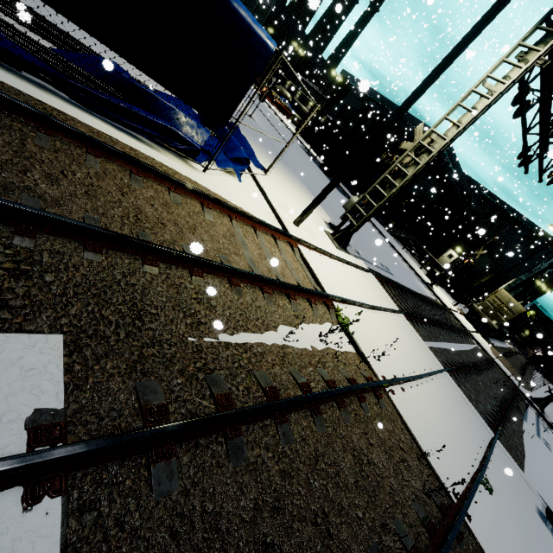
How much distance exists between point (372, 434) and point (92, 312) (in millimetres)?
4286

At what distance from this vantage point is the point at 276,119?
128 feet

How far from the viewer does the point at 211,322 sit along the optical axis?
372 cm

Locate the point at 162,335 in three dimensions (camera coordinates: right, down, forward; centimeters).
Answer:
(-128, 66, 310)

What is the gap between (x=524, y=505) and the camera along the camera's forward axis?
634 centimetres

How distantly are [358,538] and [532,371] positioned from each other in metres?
57.7

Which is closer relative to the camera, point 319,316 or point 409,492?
point 409,492

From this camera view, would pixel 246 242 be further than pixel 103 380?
Yes

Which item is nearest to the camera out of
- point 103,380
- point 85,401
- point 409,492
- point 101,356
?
point 85,401

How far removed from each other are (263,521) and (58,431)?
6.01ft

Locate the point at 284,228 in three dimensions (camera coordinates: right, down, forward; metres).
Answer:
(0.25, -1.46, 8.39)

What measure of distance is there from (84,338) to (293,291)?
3781 millimetres

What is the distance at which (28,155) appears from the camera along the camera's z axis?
11.1ft

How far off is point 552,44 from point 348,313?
9106mm

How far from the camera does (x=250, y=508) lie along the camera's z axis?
7.89ft

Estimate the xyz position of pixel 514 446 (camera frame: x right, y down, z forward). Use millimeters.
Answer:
(8327, 5939, 9672)

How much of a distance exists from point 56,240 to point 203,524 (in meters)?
2.93

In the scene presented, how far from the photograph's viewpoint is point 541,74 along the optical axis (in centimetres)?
813

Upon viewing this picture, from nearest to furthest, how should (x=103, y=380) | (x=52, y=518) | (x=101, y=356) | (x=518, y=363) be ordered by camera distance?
(x=52, y=518), (x=103, y=380), (x=101, y=356), (x=518, y=363)

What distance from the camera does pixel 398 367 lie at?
270 inches

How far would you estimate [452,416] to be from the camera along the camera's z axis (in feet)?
23.1

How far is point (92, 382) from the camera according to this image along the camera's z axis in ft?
7.48

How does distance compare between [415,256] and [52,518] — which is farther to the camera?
[415,256]
